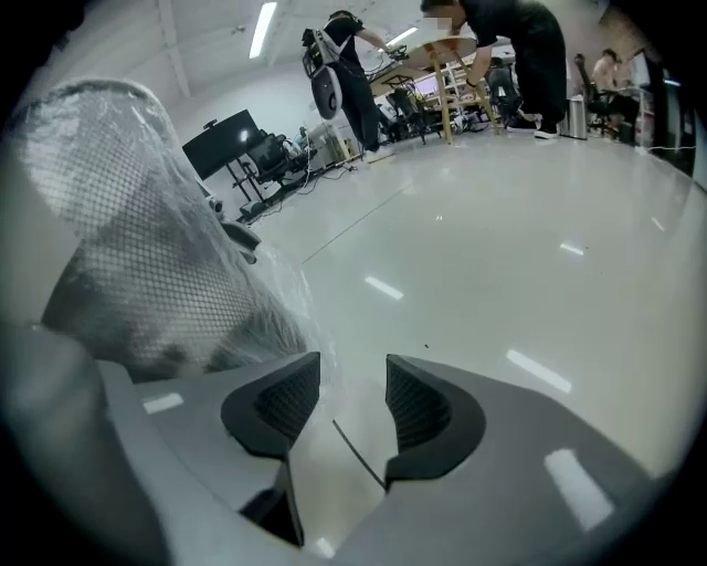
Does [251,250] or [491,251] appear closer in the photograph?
[491,251]

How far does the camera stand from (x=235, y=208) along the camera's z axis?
2.504 m

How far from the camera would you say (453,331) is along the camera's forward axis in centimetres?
12.5

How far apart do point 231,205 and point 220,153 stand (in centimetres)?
91.4

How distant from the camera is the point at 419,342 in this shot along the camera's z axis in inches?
5.19

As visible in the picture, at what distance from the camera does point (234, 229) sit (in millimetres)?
281

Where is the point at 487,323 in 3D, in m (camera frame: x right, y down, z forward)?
(0.112, 0.039, 0.115)

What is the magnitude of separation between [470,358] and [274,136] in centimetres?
321.1

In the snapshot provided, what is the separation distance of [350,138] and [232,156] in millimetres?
2060

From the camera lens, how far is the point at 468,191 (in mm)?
285

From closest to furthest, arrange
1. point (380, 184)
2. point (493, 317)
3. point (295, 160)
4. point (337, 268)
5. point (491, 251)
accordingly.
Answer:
point (493, 317) → point (491, 251) → point (337, 268) → point (380, 184) → point (295, 160)

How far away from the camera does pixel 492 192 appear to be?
249 mm

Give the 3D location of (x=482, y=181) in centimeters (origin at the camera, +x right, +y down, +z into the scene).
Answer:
(29.8, -22.1, 29.7)

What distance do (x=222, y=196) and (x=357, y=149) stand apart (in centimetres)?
258.0

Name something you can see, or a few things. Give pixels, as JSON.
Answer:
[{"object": "outer mesh wall", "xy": [99, 145]}]

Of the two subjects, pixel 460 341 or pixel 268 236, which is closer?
pixel 460 341

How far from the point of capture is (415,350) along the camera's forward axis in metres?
0.127

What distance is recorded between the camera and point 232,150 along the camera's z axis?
191.9cm
